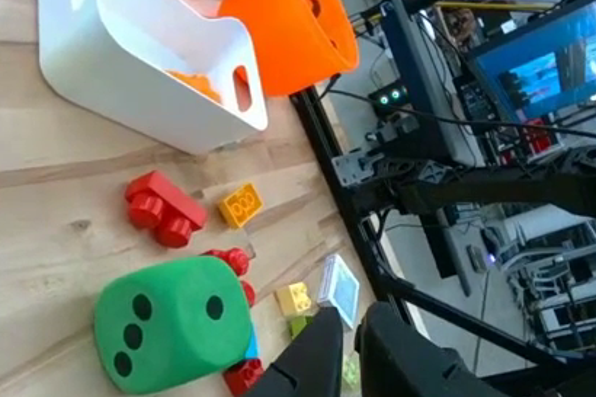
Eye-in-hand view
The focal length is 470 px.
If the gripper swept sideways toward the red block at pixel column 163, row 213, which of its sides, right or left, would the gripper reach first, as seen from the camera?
Right.

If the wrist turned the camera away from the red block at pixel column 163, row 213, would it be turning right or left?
Right.

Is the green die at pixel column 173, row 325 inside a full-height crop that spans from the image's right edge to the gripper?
No.

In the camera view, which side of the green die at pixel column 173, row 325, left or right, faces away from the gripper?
Left.

